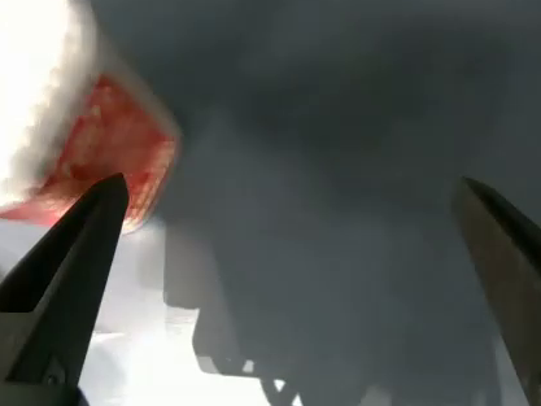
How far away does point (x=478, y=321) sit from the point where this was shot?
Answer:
14.3 centimetres
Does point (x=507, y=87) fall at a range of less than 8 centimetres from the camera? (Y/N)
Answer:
N
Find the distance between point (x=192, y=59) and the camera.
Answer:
17.2 centimetres
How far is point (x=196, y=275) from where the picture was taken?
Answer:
15.7 centimetres
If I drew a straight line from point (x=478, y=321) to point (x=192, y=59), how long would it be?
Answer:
14.2 centimetres
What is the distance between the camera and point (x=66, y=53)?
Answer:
9.3 centimetres
